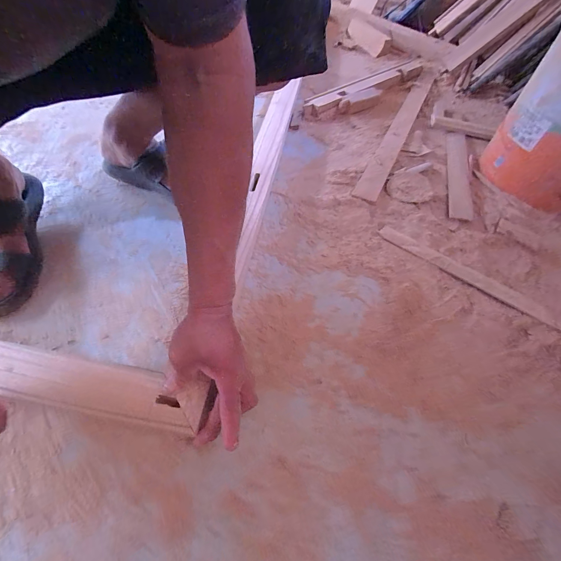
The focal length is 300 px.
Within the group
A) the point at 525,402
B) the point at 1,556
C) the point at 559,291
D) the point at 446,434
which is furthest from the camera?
the point at 559,291

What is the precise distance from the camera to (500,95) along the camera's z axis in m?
1.132

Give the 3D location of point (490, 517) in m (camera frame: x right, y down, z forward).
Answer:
(0.237, 0.268, 0.351)

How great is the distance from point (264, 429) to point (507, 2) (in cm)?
163.7

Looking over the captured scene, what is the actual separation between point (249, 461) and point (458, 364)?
0.342m

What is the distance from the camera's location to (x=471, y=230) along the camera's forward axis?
631 mm

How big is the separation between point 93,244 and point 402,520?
0.593m

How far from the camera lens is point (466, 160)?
0.789 m

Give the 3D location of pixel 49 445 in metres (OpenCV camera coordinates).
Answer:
(-0.266, 0.189, 0.344)

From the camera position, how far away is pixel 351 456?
0.373 metres

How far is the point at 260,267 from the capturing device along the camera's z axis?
0.524 m

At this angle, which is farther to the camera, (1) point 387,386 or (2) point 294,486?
(1) point 387,386

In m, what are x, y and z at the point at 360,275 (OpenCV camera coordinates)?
(0.142, -0.009, 0.542)

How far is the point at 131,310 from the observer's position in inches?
17.78

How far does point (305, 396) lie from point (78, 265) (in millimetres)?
417

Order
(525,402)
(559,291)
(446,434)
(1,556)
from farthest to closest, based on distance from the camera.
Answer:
(559,291) > (525,402) > (446,434) > (1,556)

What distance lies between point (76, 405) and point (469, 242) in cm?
70.3

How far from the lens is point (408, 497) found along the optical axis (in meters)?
0.353

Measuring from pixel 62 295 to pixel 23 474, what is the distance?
0.239m

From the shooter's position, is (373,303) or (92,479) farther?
(373,303)

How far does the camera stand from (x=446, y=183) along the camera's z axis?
0.743m

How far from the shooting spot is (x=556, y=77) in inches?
23.08

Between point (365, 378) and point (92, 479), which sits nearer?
point (92, 479)
